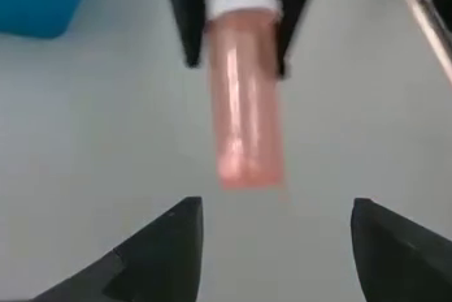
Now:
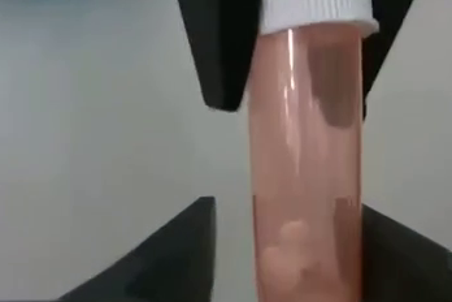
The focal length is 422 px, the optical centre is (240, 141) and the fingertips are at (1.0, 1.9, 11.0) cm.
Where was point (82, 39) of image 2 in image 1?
[77, 80]
